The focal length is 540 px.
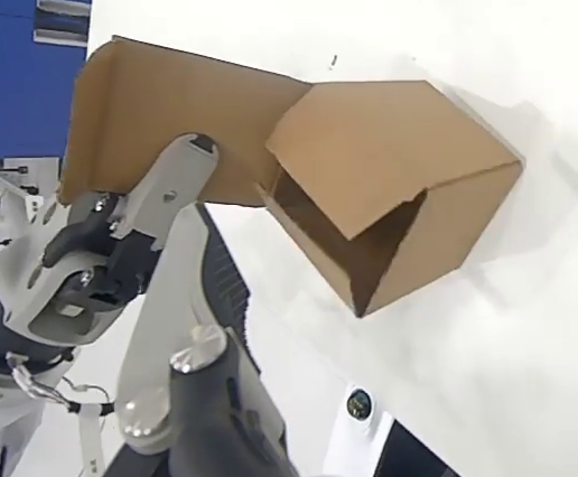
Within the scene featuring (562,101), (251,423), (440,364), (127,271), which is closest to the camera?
(251,423)

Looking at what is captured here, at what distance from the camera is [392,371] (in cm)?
36.1

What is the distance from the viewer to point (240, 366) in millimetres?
91

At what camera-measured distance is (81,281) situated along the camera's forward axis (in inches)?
10.78

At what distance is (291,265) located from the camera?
43.6 cm

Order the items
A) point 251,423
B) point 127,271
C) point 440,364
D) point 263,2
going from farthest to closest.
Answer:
point 263,2 > point 440,364 > point 127,271 > point 251,423

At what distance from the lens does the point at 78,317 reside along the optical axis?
29.3 centimetres

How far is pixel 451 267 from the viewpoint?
0.962 ft

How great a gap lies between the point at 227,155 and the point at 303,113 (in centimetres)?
4.0

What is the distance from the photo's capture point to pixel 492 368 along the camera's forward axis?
29.4 centimetres

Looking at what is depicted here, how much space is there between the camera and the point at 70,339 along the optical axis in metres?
0.297

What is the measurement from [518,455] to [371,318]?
0.126 meters

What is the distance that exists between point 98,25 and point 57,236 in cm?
53.1

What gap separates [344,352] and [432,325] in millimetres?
89

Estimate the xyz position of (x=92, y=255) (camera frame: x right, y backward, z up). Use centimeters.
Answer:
(-8.2, -27.3, -0.7)

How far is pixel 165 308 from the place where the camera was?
104 millimetres

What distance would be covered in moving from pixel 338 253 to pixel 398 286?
0.033m

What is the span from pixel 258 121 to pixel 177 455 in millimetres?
205

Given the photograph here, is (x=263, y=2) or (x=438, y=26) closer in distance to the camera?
(x=438, y=26)

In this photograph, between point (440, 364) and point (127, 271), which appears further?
point (440, 364)

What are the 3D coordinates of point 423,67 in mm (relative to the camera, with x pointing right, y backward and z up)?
(80, -305, 101)

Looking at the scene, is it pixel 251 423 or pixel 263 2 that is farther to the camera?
pixel 263 2

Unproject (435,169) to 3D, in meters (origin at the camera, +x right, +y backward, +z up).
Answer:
(0.065, -0.229, 0.029)
